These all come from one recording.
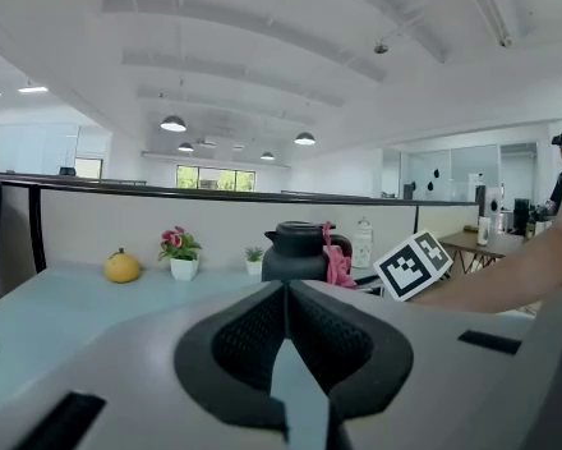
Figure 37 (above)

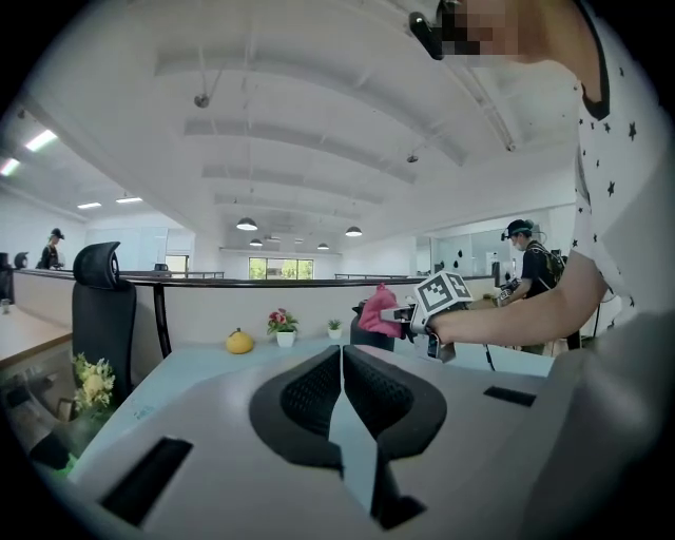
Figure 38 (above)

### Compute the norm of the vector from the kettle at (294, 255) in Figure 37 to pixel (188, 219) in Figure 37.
0.39 meters.

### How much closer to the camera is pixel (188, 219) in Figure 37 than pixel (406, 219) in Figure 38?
3.80 meters.

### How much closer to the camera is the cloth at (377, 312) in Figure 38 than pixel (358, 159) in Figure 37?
4.04 meters.

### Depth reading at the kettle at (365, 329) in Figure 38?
0.39 meters.

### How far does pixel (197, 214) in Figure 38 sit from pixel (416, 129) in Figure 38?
5.52 meters.

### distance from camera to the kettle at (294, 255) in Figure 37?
0.35 meters.

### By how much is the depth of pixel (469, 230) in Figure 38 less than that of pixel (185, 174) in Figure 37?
1.26 meters.

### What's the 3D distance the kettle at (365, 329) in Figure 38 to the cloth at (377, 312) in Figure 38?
0.05 meters.

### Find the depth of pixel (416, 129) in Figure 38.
2.03 meters.

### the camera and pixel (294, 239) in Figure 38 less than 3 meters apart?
No.

